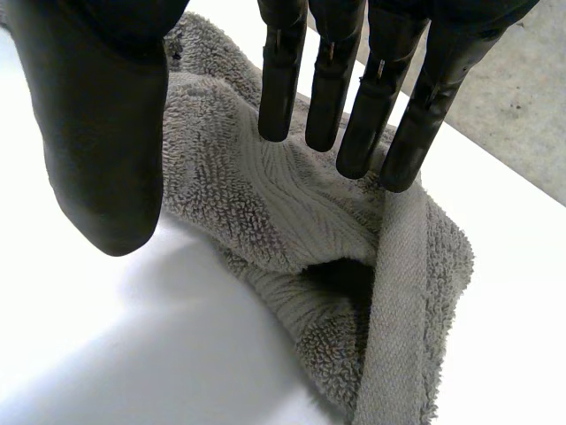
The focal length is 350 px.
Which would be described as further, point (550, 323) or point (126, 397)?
point (550, 323)

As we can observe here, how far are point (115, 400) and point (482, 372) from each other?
277 millimetres

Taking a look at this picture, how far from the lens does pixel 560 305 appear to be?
36.3cm

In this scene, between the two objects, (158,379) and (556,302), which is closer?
(158,379)

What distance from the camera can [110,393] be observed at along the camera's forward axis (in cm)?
20.7

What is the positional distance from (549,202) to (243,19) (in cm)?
55.8

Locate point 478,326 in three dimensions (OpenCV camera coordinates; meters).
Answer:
(0.181, 0.106, 0.315)

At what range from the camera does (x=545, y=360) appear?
307 millimetres

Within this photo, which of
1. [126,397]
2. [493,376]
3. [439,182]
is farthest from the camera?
[439,182]

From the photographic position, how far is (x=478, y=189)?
47.1 cm

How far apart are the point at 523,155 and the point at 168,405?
596mm

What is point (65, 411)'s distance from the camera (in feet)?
0.646

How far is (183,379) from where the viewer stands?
222 mm

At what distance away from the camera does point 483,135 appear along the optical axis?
570mm

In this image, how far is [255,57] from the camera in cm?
49.2

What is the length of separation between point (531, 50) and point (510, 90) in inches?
2.30

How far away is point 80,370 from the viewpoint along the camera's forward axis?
0.689 feet

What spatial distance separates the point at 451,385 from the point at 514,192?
1.141 feet

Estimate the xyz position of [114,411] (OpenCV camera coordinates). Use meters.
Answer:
(-0.097, 0.118, 0.203)

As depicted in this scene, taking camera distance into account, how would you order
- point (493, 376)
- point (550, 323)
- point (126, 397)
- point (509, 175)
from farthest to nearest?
point (509, 175)
point (550, 323)
point (493, 376)
point (126, 397)

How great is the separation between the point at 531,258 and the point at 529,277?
0.037 meters

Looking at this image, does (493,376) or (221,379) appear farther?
(493,376)

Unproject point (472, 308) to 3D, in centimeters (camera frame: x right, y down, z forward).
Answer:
(18.3, 9.4, 32.9)
